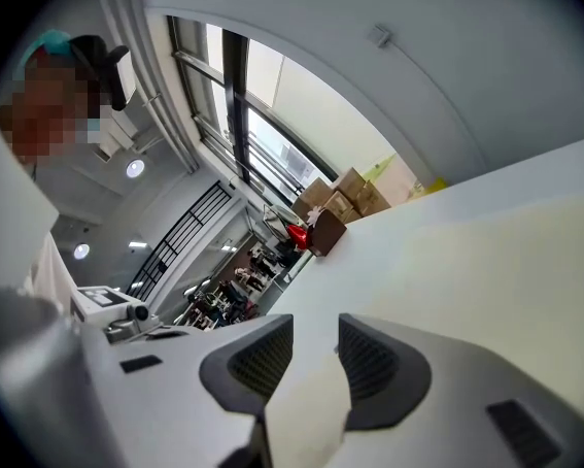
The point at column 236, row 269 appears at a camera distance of 5.29 metres.
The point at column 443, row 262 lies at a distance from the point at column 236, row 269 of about 5.69 metres.
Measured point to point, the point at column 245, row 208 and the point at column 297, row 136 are 4.07 metres apart.
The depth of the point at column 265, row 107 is 1.54 metres.
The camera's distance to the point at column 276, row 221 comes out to 3.11 metres.
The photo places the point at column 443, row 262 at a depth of 0.16 metres.
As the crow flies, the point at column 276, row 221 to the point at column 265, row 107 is 1.98 metres.
